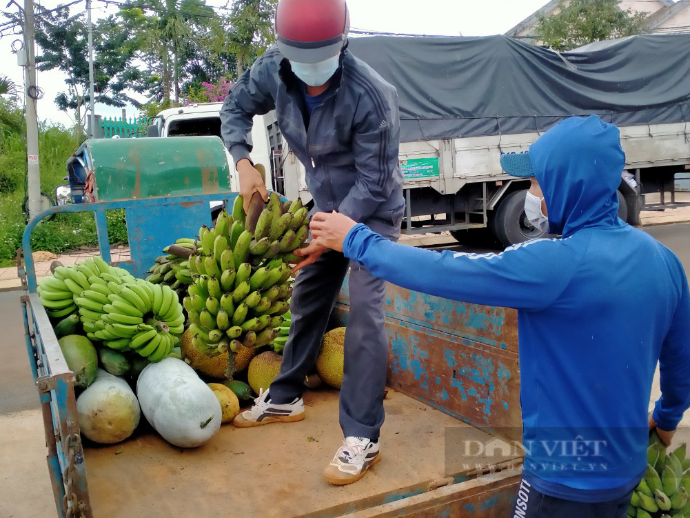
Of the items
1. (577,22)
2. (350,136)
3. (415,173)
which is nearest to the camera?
(350,136)

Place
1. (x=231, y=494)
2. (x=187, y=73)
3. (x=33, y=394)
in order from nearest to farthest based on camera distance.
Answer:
(x=231, y=494), (x=33, y=394), (x=187, y=73)

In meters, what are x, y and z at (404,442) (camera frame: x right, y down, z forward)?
(0.24, 0.74, 2.48)

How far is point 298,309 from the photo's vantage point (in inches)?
112

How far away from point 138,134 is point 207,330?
13.8m

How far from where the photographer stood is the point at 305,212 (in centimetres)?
255

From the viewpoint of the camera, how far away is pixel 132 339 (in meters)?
2.73

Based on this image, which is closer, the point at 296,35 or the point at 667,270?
the point at 667,270

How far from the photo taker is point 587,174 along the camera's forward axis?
1.49 meters

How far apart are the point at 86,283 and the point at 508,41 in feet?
30.4

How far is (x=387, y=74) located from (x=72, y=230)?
24.5 feet

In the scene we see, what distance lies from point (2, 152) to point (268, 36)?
759cm

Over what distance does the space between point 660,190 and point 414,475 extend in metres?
11.6

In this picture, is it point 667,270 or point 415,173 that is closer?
point 667,270

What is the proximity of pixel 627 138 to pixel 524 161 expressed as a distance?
9091 millimetres

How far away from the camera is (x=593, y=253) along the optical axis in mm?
1483

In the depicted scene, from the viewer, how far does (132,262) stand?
150 inches

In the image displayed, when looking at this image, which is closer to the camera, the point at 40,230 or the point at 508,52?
the point at 508,52

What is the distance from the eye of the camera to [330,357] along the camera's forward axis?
312 centimetres

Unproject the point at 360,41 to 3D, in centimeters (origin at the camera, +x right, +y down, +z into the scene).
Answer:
(23, -334, 947)

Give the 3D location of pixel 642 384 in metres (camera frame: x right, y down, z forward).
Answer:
(0.76, 0.32, 1.59)

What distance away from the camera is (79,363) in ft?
8.45

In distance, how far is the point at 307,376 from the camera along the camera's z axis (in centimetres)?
311
